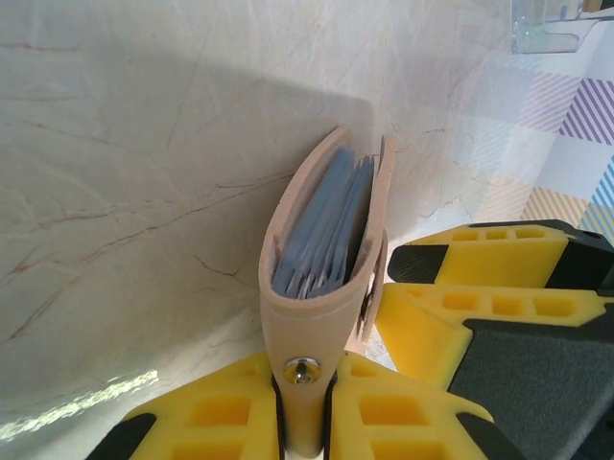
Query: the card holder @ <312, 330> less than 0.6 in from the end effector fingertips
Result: No.
